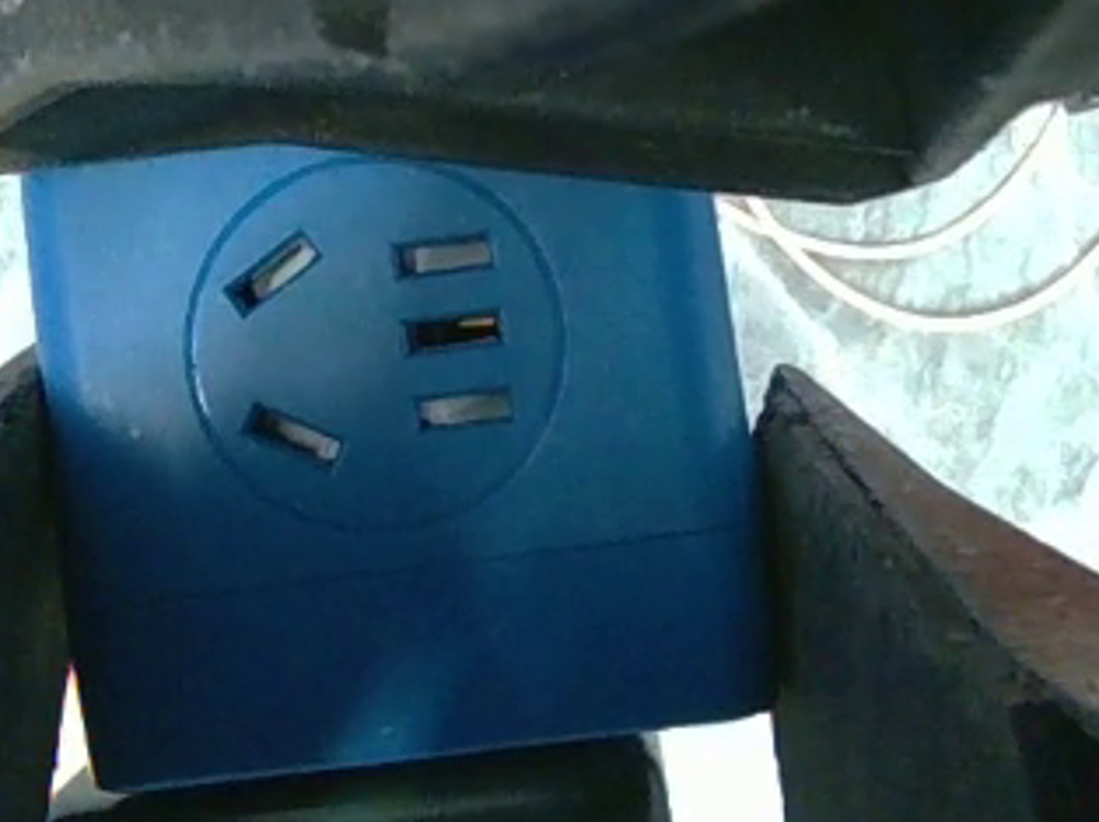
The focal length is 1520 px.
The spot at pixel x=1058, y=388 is 0.000 metres above the table.
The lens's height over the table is 0.343 metres.
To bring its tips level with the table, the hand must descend 0.192 metres.
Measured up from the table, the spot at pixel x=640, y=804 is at 0.214 metres.
